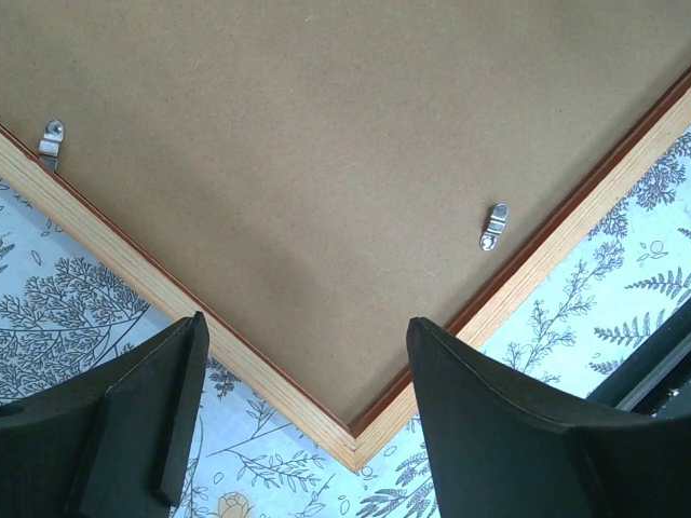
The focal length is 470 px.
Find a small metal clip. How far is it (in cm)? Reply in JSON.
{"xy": [498, 216], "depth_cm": 22.8}
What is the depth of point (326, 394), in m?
0.231
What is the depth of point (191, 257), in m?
0.213
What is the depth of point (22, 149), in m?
0.199
